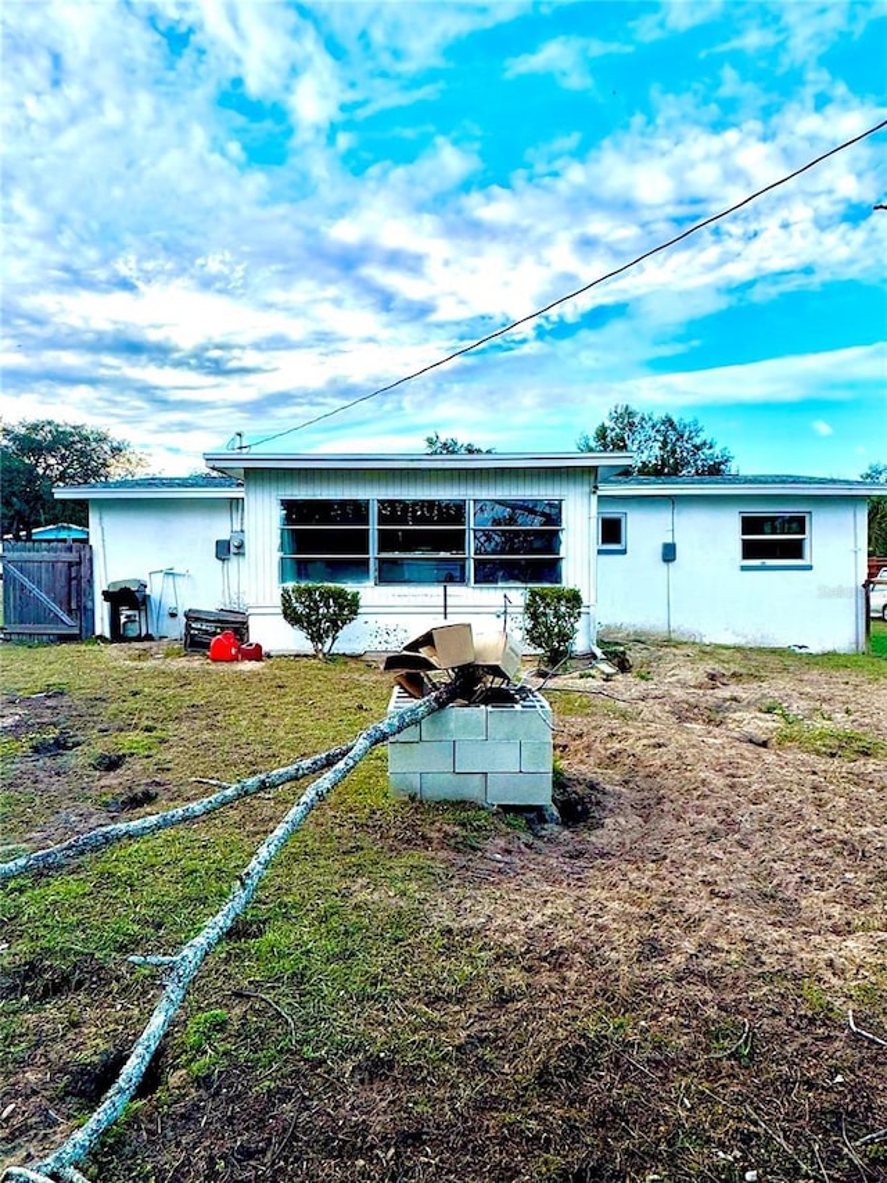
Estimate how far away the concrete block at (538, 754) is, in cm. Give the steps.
Edge pixels: (536, 739), (536, 773)
Physical span ~ 19.8 cm
Apparent span = 773 - 739 = 34 px
Focal length ~ 670 px
Depth = focal length * physical span / apparent span = 670 * 19.8 / 34 = 390.2 cm
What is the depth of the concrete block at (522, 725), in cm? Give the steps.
Edge pixels: (486, 725), (552, 723)
Physical span ~ 37.5 cm
Apparent span = sqrt((552 - 486)**2 + (725 - 723)**2) = 66 px
Depth = focal length * physical span / apparent span = 670 * 37.5 / 66 = 380.7 cm
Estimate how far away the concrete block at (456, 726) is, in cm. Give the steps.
Edge pixels: (418, 727), (485, 725)
Physical span ~ 38.5 cm
Apparent span = sqrt((485 - 418)**2 + (727 - 725)**2) = 67 px
Depth = focal length * physical span / apparent span = 670 * 38.5 / 67 = 385.0 cm
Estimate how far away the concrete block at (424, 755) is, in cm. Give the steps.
Edge pixels: (387, 755), (453, 755)
Physical span ~ 38.3 cm
Apparent span = 453 - 387 = 66 px
Depth = focal length * physical span / apparent span = 670 * 38.3 / 66 = 388.8 cm
